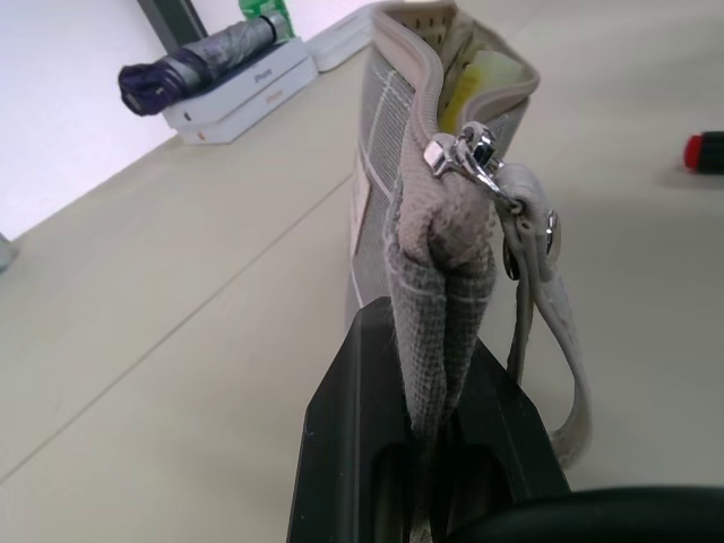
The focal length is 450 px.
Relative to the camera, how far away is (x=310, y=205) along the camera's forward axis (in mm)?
348

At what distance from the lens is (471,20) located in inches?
5.95

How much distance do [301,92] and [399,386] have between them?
0.60 meters

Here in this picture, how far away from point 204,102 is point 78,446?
39.9 centimetres

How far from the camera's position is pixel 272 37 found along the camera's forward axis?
1.966ft

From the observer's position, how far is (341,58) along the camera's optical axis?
631mm

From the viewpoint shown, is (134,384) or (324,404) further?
(134,384)

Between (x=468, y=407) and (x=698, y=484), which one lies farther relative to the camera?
(x=698, y=484)

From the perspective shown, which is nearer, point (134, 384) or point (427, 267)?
point (427, 267)

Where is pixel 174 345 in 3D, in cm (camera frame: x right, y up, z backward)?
(-11.4, -4.5, -27.2)

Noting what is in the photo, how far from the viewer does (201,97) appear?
0.51m

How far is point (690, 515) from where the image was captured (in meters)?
0.05

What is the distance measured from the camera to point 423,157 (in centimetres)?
6.8

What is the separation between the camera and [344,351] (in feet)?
0.24

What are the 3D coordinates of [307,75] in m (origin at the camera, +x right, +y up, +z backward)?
(-0.073, 0.267, -0.603)

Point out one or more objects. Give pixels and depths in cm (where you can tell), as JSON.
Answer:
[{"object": "soft grey grid pouch", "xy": [436, 283], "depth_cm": 5.8}, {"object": "stubby highlighter", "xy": [488, 77]}]

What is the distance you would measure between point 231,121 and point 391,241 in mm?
524
